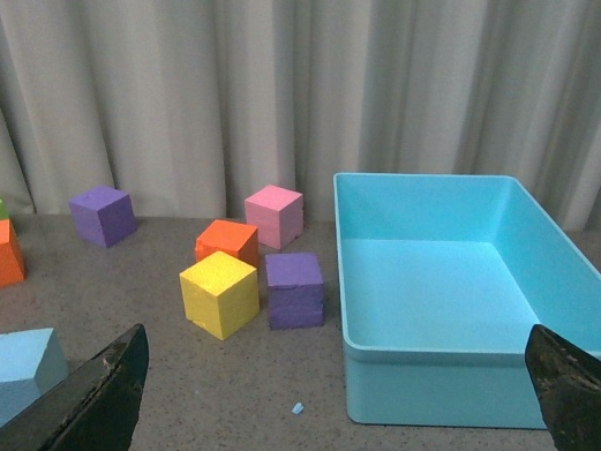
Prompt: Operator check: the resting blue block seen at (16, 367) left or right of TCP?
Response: left

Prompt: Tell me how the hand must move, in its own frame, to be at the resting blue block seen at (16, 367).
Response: left 23.2 centimeters, down 21.1 centimeters, forward 19.1 centimeters

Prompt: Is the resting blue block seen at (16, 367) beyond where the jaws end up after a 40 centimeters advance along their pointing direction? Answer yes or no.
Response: no

